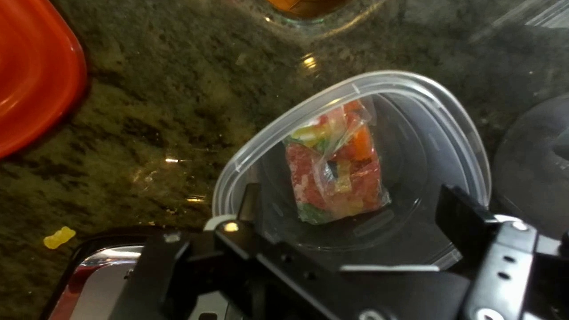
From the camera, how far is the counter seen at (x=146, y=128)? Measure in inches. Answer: 10.3 in.
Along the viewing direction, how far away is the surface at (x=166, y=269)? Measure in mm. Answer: 92 mm.
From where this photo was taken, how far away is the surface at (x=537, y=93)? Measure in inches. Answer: 10.6 in.
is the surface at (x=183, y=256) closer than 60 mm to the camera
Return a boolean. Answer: False
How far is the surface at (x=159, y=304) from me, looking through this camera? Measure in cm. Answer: 8.0 cm.
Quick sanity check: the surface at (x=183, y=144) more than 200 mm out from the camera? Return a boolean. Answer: True
